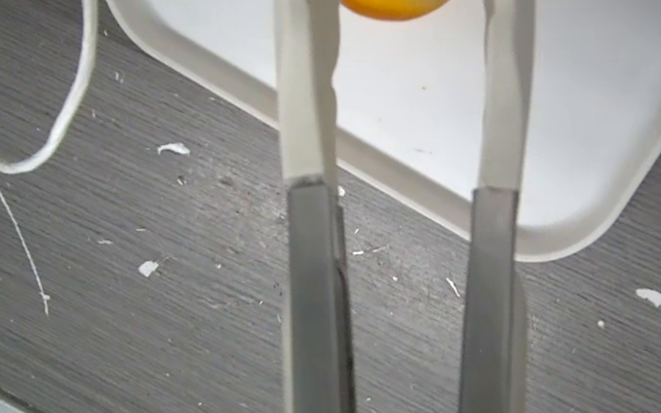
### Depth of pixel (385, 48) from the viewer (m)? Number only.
0.204

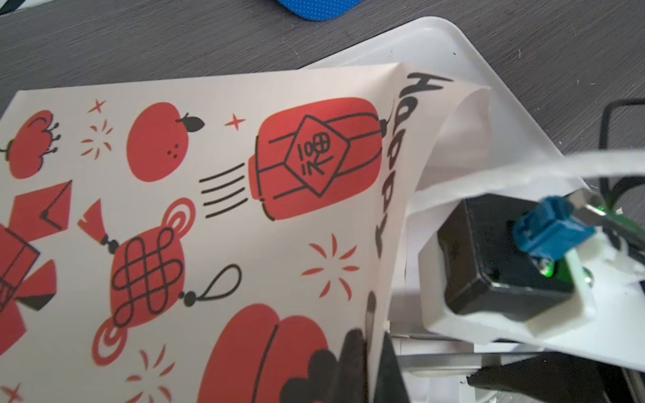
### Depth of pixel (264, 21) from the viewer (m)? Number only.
0.360

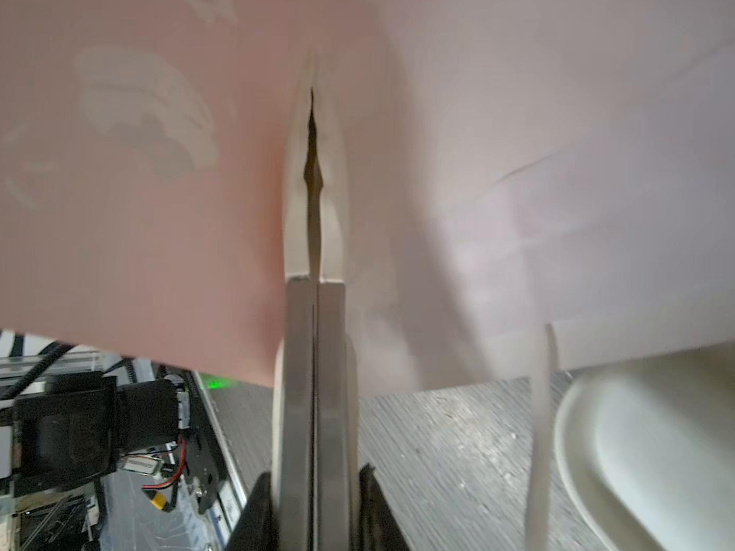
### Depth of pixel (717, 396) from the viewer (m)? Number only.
0.123

